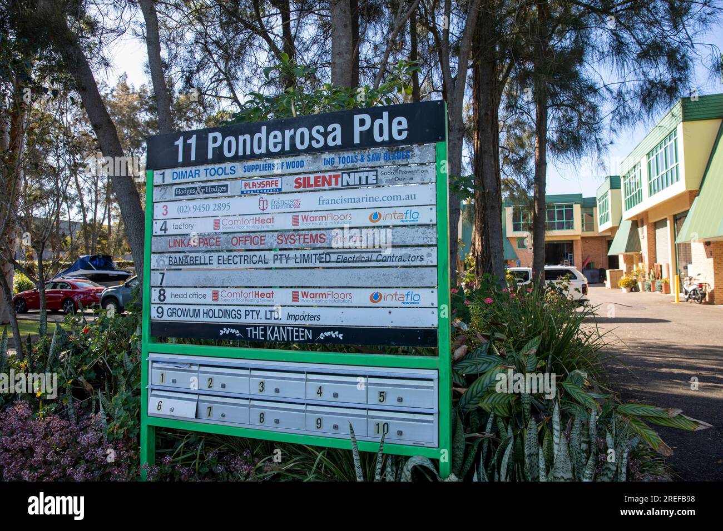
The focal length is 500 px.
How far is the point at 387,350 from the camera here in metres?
3.85

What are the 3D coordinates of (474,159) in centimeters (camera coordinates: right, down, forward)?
(203, -191, 889)

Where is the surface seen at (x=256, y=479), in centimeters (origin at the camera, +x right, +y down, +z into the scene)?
(-70, 142, 329)

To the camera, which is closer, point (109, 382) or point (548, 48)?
point (109, 382)

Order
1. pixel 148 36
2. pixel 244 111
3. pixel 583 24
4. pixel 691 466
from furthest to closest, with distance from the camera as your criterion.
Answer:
pixel 583 24, pixel 148 36, pixel 244 111, pixel 691 466

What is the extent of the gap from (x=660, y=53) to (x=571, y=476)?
269 inches

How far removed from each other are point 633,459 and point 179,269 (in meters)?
3.41

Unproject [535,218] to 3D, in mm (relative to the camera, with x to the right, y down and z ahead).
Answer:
(3281, -884, 9320)

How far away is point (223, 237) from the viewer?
349 cm

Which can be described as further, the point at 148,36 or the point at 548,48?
the point at 548,48

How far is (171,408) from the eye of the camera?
3.52 m

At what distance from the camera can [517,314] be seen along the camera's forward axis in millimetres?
4812

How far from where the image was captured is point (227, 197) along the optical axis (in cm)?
349

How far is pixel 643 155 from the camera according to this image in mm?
27562

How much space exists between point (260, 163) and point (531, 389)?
8.49 ft

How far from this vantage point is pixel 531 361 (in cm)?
380

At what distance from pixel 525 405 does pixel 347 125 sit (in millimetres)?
2235

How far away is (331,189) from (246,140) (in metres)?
0.75

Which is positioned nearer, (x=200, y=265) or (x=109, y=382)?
(x=200, y=265)

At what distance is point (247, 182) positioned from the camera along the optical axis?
344 cm

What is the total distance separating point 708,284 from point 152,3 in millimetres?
21571

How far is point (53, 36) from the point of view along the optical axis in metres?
5.64
